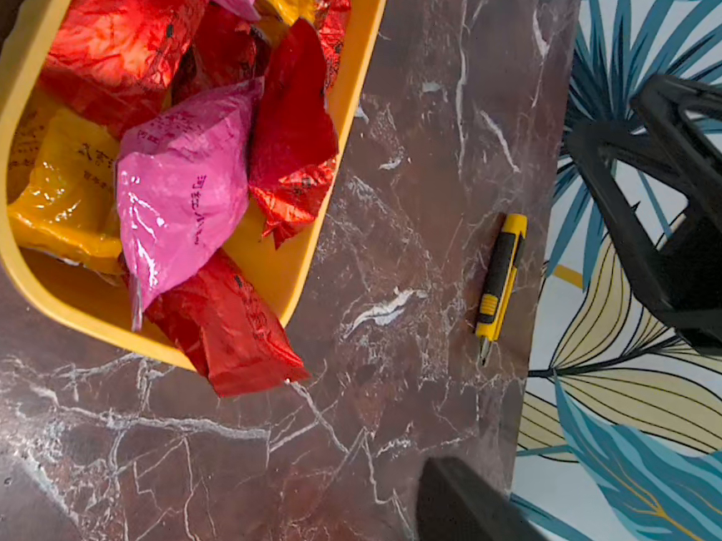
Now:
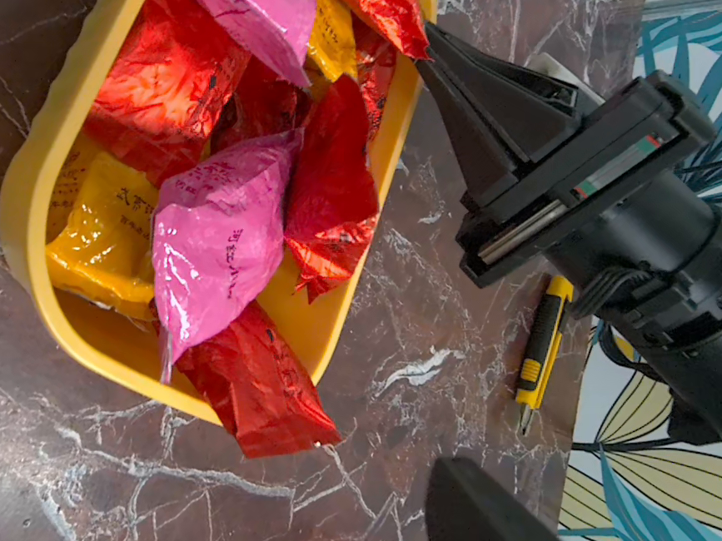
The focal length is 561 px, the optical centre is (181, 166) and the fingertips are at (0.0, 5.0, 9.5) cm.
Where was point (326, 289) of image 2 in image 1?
[291, 234]
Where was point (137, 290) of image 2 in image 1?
[105, 246]
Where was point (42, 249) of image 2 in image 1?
[4, 209]
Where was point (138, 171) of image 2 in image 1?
[99, 125]
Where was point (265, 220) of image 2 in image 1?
[228, 167]
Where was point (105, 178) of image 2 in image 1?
[65, 134]
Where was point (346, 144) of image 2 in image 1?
[305, 88]
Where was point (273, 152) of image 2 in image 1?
[233, 100]
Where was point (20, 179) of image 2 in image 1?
out of view
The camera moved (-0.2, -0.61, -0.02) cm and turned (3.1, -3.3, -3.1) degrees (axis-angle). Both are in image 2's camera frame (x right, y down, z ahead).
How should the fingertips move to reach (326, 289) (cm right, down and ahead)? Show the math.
In image 1: (291, 234)
Lens distortion: small, but non-square pixels can throw off triangulation
Depth by eye ~ 26.1 cm
Right of the camera ~ 6.7 cm
Down from the camera ~ 5.3 cm
Offset = (right, down, depth) - fingertips = (6.7, 5.3, 26.1) - (0.0, 5.0, 9.5) = (6.7, 0.3, 16.6) cm
Would the fingertips close on that exact spot? no
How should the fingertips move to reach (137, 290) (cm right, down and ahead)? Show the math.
In image 1: (105, 246)
Lens distortion: small, but non-square pixels can throw off triangulation
Depth by eye ~ 22.0 cm
Right of the camera ~ -1.7 cm
Down from the camera ~ 4.6 cm
Offset = (right, down, depth) - fingertips = (-1.7, 4.6, 22.0) - (0.0, 5.0, 9.5) = (-1.7, -0.4, 12.5) cm
Would the fingertips close on that exact spot? no
